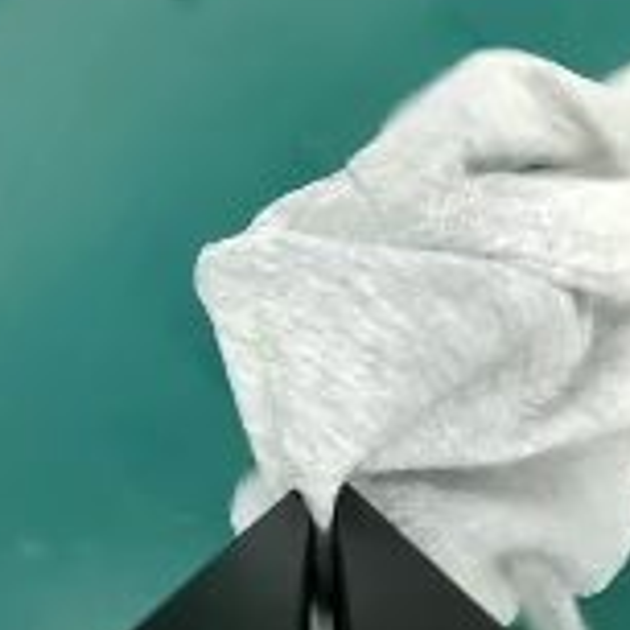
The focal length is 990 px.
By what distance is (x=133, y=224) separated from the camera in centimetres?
54.6

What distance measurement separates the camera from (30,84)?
1.883ft

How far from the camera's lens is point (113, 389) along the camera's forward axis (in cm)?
52.3

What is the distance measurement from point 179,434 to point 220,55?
219 millimetres

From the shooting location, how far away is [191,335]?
52.7 cm

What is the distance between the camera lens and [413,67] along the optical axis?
55.9cm

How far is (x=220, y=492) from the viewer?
504mm

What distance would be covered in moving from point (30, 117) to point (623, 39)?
0.336 m

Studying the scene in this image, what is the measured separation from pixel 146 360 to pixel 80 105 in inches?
6.16

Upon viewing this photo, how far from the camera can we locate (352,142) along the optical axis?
0.549 meters

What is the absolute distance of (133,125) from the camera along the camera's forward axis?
1.846 feet

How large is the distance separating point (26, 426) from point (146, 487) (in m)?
0.073

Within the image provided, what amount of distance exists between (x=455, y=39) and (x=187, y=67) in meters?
0.153

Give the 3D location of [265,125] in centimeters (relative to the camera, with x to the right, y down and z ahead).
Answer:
(-2.8, -10.6, 55.7)

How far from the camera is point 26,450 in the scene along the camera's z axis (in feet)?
1.694

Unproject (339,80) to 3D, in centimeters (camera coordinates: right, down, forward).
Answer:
(1.4, -13.2, 56.1)

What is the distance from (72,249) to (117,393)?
0.086 metres

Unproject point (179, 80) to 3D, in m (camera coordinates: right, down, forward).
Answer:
(-0.077, -0.134, 0.569)
